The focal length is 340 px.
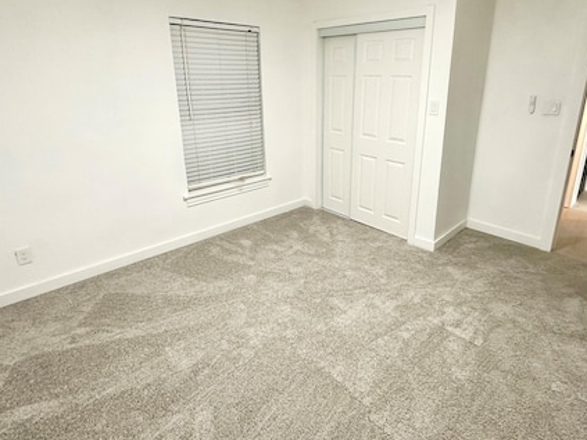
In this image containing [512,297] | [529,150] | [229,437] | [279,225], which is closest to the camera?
[229,437]

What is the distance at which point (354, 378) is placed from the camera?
5.99ft

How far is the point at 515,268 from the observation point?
105 inches

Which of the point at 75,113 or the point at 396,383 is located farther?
the point at 75,113

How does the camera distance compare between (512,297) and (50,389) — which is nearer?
(50,389)

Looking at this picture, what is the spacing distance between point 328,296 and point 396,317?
48 centimetres

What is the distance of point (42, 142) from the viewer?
2349 millimetres

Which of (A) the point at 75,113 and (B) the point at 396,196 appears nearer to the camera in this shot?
(A) the point at 75,113

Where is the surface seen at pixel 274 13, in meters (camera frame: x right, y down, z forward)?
(-0.18, -1.99, 3.11)

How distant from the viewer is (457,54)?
2427 millimetres

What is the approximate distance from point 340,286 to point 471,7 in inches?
91.8

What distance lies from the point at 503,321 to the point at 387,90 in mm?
2021

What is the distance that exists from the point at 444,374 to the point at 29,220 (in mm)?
2758

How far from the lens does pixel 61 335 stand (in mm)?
2231

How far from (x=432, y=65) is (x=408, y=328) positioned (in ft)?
6.34

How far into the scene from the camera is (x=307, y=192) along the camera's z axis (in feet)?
13.4

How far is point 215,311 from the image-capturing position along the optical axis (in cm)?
237

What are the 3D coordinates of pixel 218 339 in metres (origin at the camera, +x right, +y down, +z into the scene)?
(-0.42, 0.68, 2.13)

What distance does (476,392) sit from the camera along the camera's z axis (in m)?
1.70

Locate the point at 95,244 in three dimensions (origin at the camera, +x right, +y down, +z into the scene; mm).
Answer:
(-1505, 168, 2782)

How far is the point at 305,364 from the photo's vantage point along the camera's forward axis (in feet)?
6.31

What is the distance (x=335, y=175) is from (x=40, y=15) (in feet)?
8.93

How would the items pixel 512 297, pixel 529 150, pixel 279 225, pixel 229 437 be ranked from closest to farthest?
pixel 229 437
pixel 512 297
pixel 529 150
pixel 279 225
